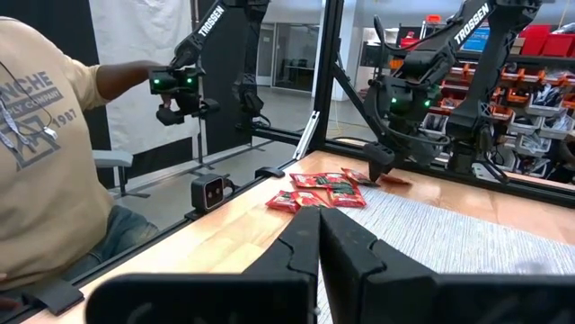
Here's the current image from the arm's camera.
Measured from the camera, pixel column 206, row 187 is 445 millimeters away.
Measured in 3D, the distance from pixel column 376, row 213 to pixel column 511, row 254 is 190 millimeters.
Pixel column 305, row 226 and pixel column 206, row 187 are 385 millimeters apart.
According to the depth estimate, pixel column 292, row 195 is 514 millimeters from the camera.
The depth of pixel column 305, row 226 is 83 millimeters.
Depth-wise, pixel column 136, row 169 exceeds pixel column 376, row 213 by 1606 millimeters.
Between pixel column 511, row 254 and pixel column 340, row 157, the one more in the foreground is pixel column 511, row 254.
